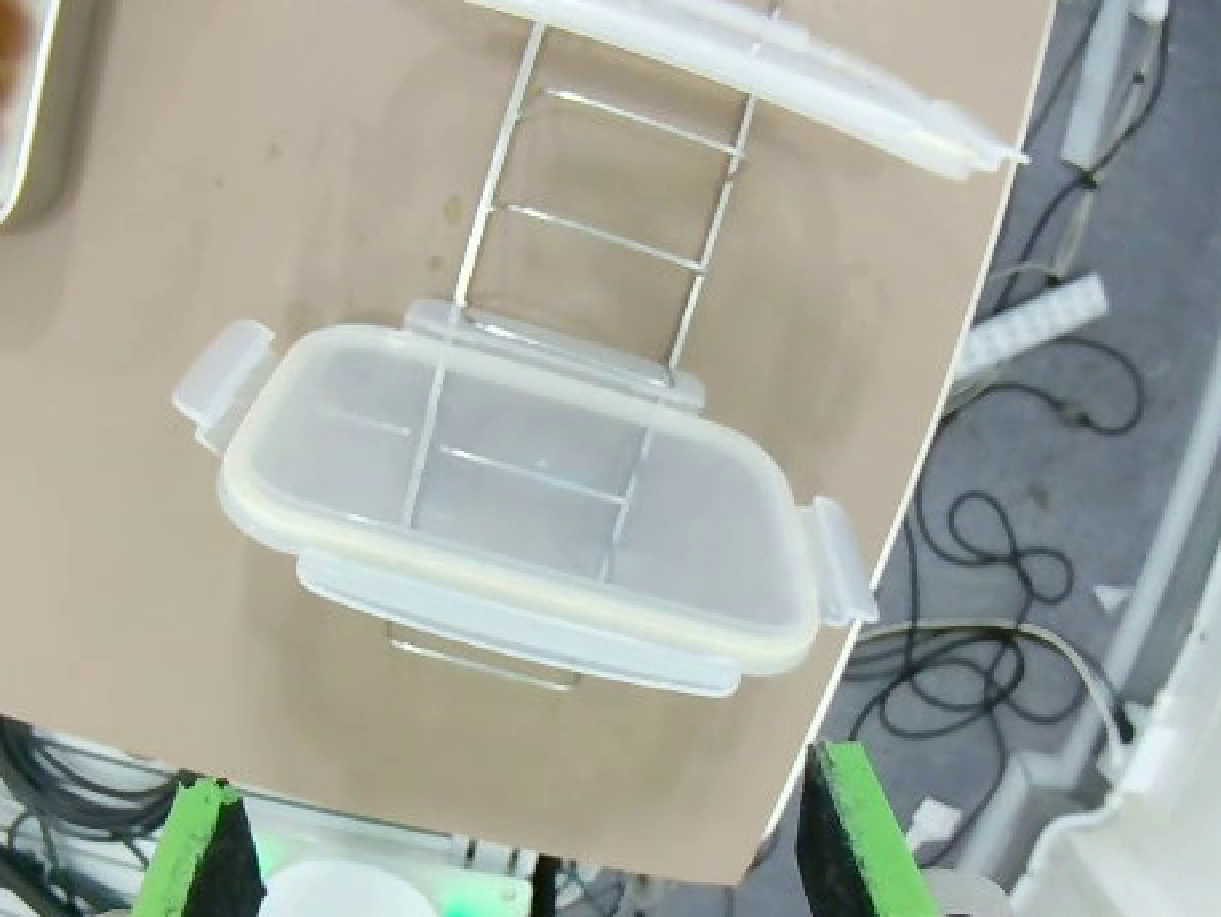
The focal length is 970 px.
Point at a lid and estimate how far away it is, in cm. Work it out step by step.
Location: (486, 499)
Edges: (241, 419), (871, 611)
Span in the image = √((871 − 241)² + (611 − 419)²) = 659 px
True span ≈ 20.8 cm
Distance = focal length × true span ÷ span in the image = 970 × 20.8 ÷ 659 = 30.6 cm
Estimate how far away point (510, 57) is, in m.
0.35
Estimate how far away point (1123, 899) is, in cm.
124.9
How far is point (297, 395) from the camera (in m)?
0.30
